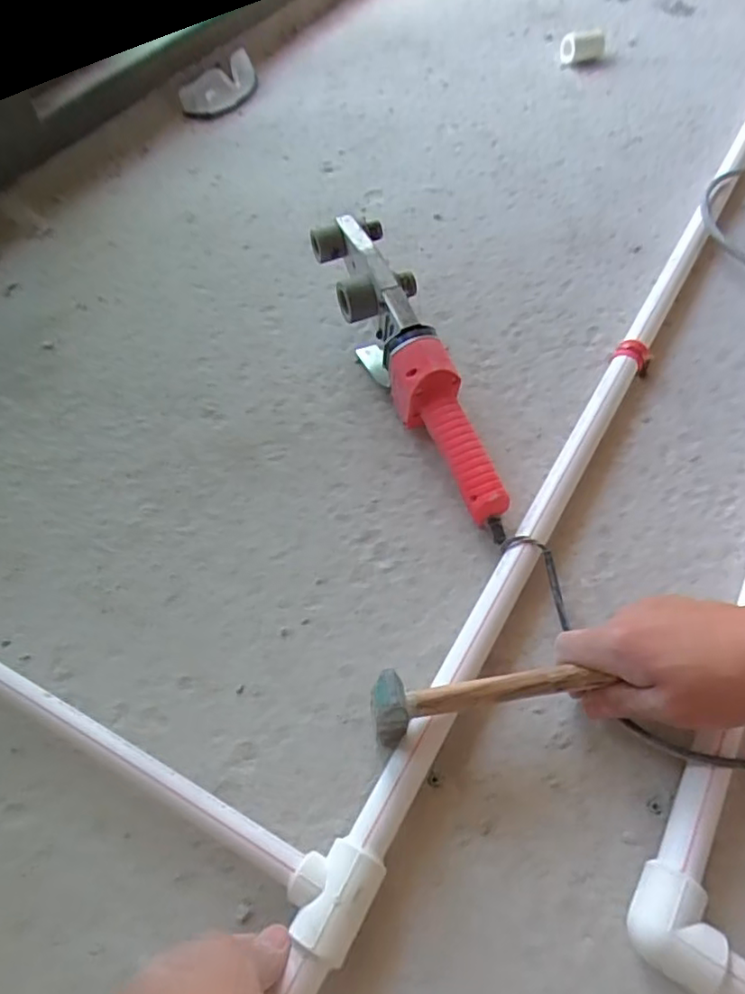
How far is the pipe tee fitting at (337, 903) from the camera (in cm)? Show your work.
Edges: (359, 848), (309, 954)
True size: about 7.1 cm
Size in pixels = sqrt((359 - 309)^2 + (954 - 848)^2) = 117 px
Focal length: about 610 px
Distance = focal length * true size / size in pixels = 610 * 7.1 / 117 = 37.0 cm
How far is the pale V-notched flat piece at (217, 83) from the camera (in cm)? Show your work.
Edges: (183, 114), (254, 67)
True size: about 12.7 cm
Size in pixels = sqrt((254 - 183)^2 + (114 - 67)^2) = 85 px
Distance = focal length * true size / size in pixels = 610 * 12.7 / 85 = 91.1 cm
